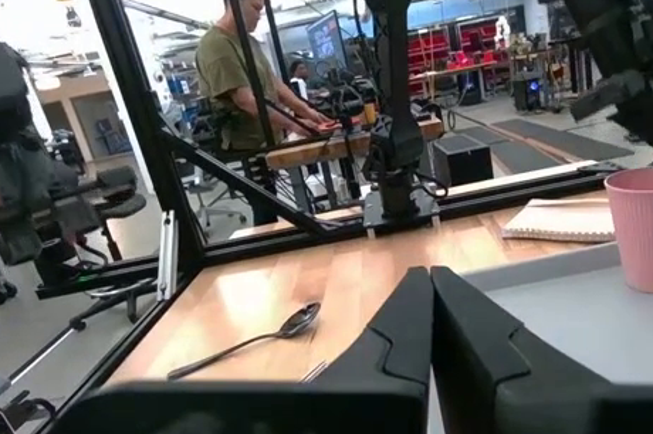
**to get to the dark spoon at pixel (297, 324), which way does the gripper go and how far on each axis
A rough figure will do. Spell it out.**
left by one hundred eight millimetres, then down by two hundred thirty-four millimetres, then forward by three hundred forty-six millimetres

